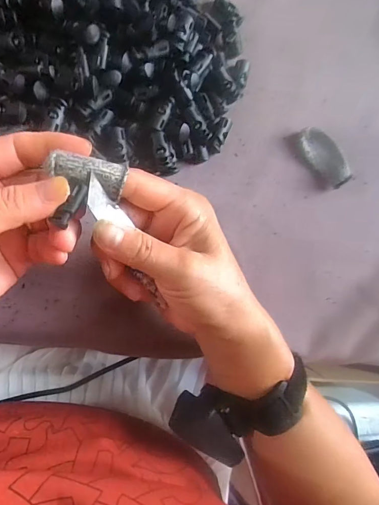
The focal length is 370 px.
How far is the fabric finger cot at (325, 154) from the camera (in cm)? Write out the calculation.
Edges: (304, 129), (343, 184)
Physical span ≈ 5.7 cm
Apparent span = √((343 - 304)² + (184 - 129)²) = 67 px
Distance = focal length · physical span / apparent span = 370 · 5.7 / 67 = 31.5 cm
